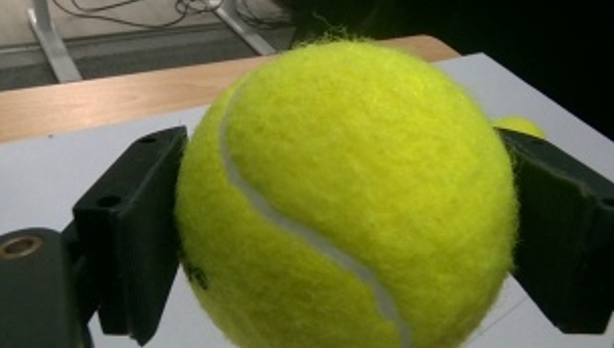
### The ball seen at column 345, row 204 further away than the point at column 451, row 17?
No.

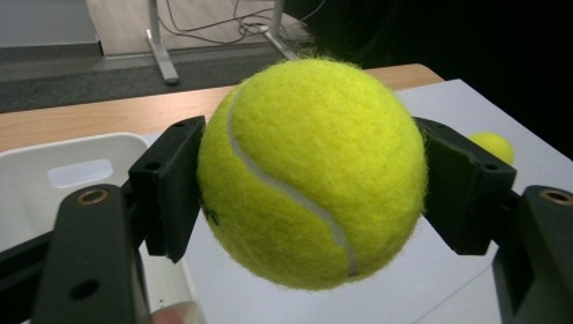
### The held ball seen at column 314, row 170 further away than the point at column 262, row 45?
No.

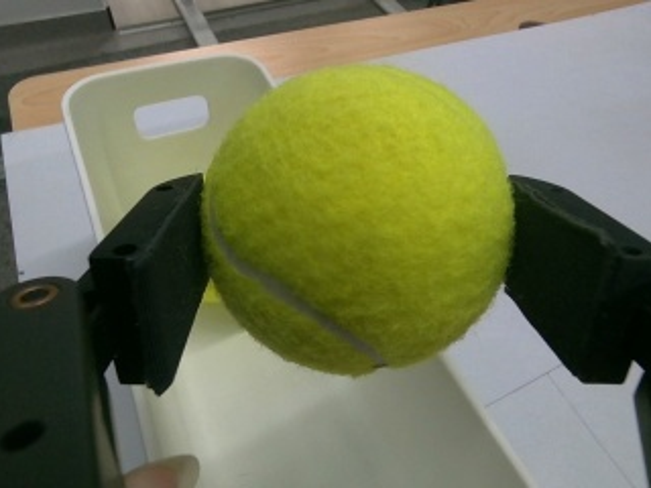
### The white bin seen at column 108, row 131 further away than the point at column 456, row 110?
Yes.

